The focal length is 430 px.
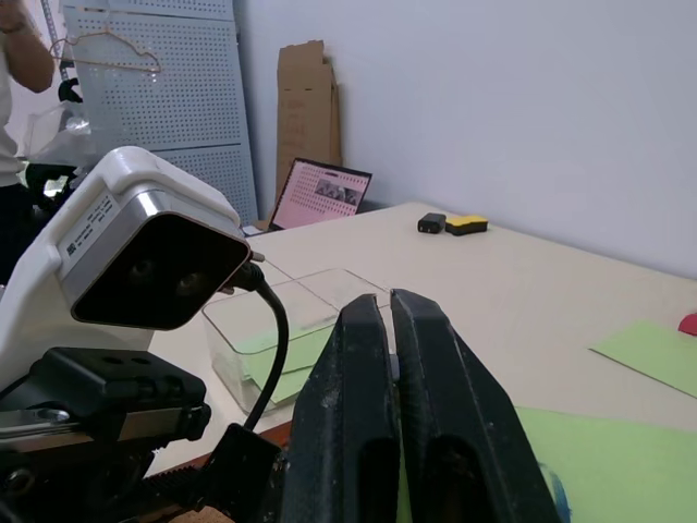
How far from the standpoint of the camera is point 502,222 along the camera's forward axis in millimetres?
771

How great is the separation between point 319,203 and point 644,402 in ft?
2.605

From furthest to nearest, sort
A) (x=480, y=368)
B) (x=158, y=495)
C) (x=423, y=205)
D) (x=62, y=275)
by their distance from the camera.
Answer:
(x=423, y=205), (x=158, y=495), (x=62, y=275), (x=480, y=368)

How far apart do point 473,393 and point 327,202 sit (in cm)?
95.7

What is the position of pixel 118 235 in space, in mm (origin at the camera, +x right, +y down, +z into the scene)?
(-56, -6, 107)

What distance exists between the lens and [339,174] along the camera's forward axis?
3.239ft

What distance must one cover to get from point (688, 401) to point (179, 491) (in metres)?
0.372

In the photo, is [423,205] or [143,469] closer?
[143,469]

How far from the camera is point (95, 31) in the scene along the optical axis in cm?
105.5

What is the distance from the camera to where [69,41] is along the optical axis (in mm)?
1033

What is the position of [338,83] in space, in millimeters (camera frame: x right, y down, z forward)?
(-10, -414, 996)

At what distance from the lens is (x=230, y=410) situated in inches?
13.26

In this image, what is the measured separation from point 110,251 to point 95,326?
0.035 m

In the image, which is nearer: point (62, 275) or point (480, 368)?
point (480, 368)

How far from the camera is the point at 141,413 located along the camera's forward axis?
120 millimetres

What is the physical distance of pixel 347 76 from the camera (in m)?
0.966

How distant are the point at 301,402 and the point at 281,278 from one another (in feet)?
1.729

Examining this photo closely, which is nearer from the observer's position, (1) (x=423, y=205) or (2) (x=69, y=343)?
(2) (x=69, y=343)

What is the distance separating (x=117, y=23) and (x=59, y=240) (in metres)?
1.232

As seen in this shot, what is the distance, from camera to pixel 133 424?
11.9 centimetres

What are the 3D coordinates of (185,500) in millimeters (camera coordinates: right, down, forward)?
(-51, 78, 139)

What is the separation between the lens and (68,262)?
0.368 ft

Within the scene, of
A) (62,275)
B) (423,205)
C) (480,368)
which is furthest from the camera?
(423,205)
